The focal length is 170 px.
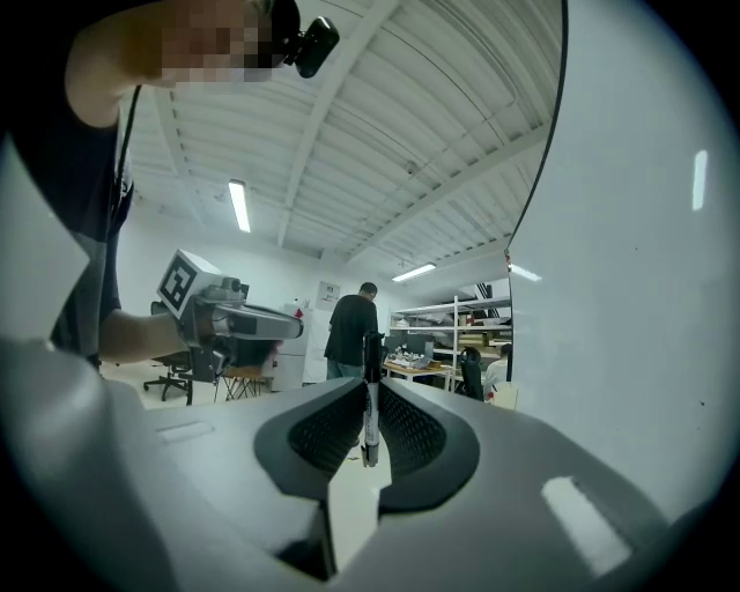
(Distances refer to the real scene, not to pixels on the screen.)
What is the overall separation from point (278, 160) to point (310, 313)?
2231 mm

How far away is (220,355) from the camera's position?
0.548 feet

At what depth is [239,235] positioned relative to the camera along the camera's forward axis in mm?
2759

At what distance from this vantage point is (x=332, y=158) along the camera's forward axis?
1.53 m

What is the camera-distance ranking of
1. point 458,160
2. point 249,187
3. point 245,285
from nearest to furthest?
1. point 458,160
2. point 249,187
3. point 245,285

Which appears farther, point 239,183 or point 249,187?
point 249,187

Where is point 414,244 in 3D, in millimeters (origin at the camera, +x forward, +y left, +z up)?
(3016, -752, 878)

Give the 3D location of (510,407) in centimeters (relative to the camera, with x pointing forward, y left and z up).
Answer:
(58.0, -62.0, -51.3)

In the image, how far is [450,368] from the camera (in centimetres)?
250.7

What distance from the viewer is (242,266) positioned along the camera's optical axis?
8.987 ft

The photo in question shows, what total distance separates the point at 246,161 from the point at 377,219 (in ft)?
6.16

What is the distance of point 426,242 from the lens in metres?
2.89

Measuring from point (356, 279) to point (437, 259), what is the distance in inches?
69.52

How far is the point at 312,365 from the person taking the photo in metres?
2.98

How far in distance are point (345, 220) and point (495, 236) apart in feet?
7.83

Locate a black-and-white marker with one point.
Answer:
(370,399)

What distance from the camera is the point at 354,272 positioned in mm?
3787

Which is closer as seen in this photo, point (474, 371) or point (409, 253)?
point (474, 371)
